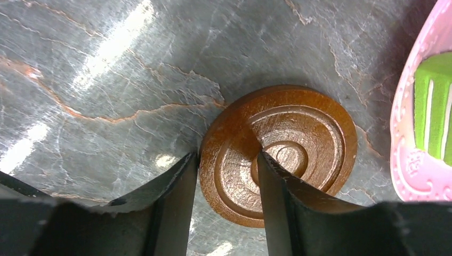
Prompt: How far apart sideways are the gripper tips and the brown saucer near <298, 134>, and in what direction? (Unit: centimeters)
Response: Right: 4.5 centimeters.

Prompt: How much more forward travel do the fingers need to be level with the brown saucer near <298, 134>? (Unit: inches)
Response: 0.4 inches.

